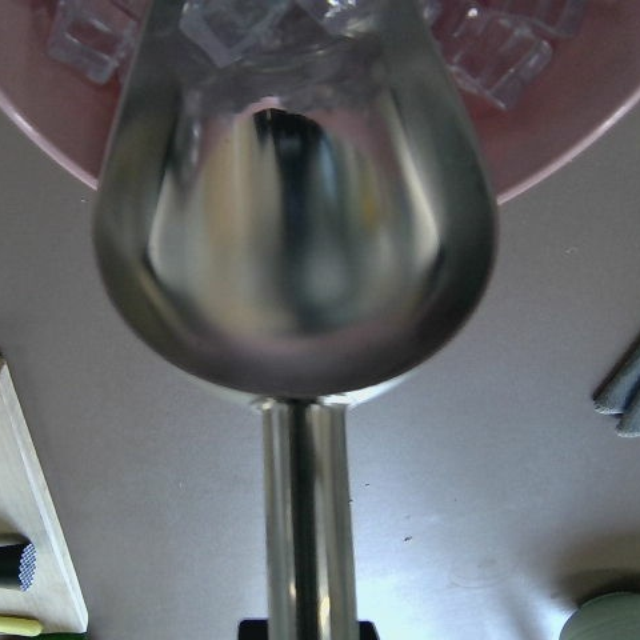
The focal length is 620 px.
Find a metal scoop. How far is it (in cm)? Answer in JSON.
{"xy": [295, 219], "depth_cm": 13.0}
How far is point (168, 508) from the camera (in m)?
0.456
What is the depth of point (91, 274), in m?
0.316
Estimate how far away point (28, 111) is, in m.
0.169
